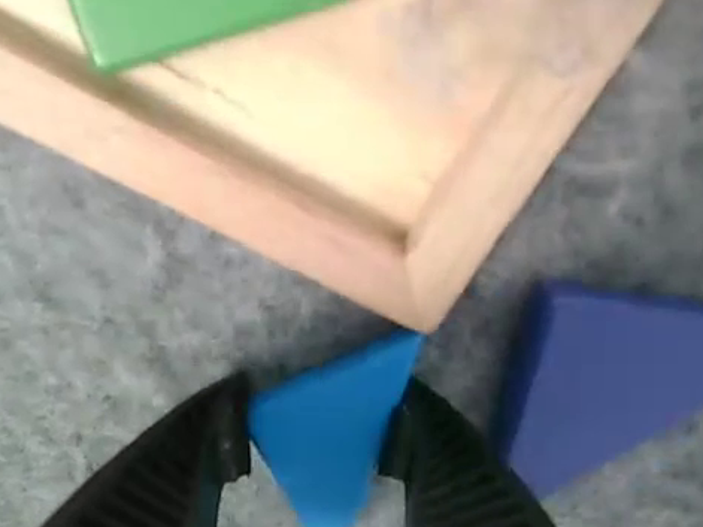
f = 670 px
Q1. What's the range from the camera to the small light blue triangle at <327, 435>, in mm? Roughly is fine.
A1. 115

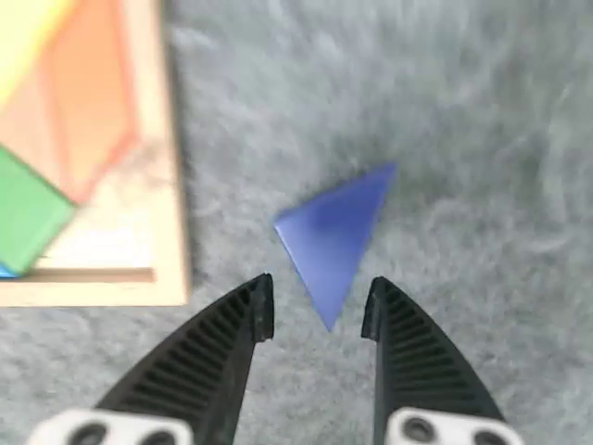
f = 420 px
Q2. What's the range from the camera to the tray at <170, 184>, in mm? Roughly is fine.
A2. 145

